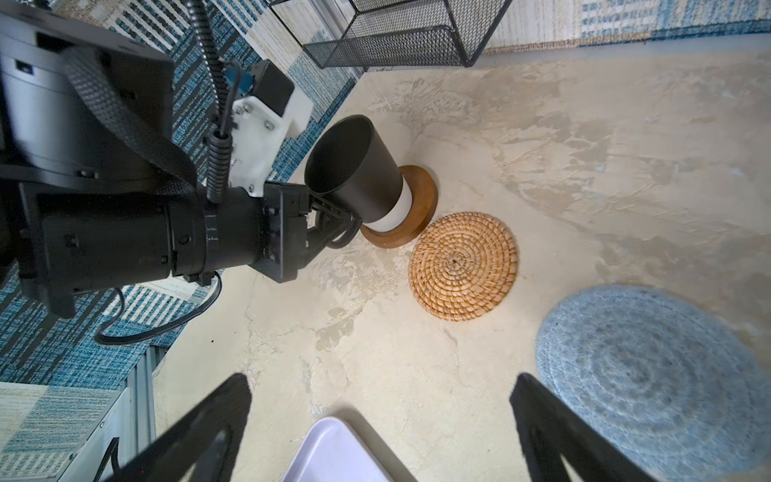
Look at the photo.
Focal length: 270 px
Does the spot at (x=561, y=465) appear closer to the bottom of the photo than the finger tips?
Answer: yes
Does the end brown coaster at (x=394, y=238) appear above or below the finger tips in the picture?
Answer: above
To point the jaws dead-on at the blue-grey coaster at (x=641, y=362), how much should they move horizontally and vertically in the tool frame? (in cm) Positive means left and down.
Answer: [-16.6, 5.6]
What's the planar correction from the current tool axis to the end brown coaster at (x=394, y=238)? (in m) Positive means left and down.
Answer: [-0.020, 0.058]
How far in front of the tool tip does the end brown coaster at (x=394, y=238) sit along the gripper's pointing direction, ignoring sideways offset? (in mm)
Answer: 225
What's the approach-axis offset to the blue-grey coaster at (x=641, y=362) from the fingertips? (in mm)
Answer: 56
